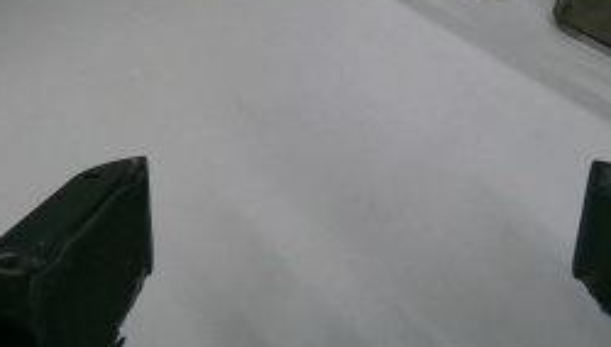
1. Farther one, the spot at pixel (x=272, y=328) or the spot at pixel (x=169, y=25)? Use a full sentence.
Out of the spot at pixel (x=272, y=328) and the spot at pixel (x=169, y=25), the one further from the camera is the spot at pixel (x=169, y=25).
2. Checking: how far is the spot at pixel (x=76, y=333) from my camera right now? Use a full sentence.
In this image, the depth of the spot at pixel (x=76, y=333) is roughly 6.8 cm.
3. How far is the spot at pixel (x=472, y=255) from where the picture was taken? Use a full sentence.
Seen from the camera, the spot at pixel (x=472, y=255) lies at a depth of 14.6 cm.
